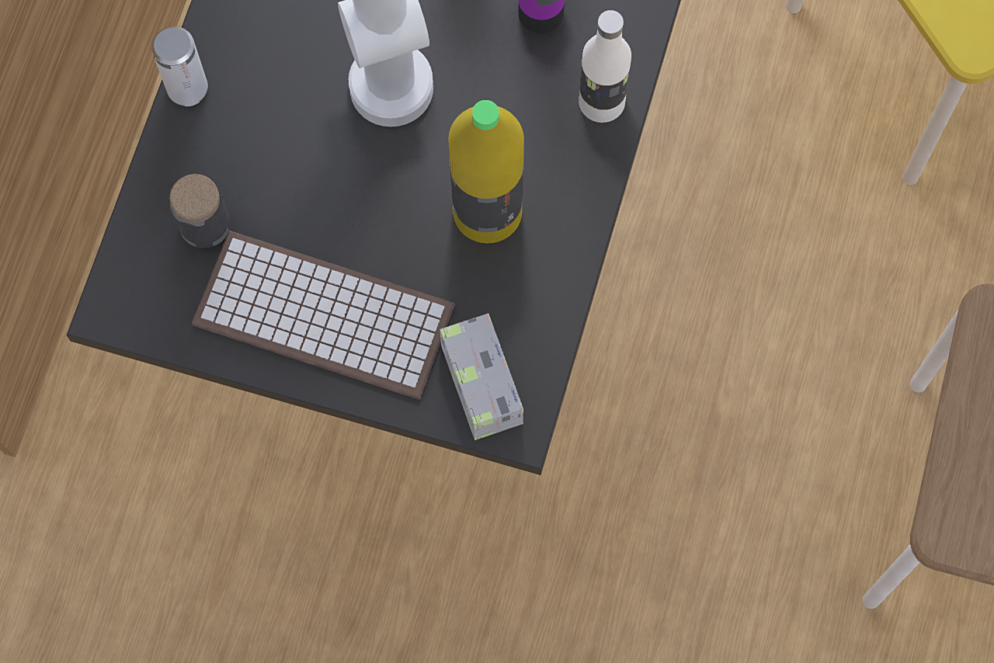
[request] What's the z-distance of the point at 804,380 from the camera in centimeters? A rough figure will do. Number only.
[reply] 351
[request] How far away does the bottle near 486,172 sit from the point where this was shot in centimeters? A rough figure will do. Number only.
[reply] 240
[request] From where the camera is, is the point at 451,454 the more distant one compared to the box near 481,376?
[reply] yep
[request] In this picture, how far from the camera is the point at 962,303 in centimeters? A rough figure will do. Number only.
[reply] 307
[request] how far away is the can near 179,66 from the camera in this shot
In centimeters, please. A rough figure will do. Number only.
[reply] 257
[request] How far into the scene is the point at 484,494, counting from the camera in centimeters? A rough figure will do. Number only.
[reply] 345
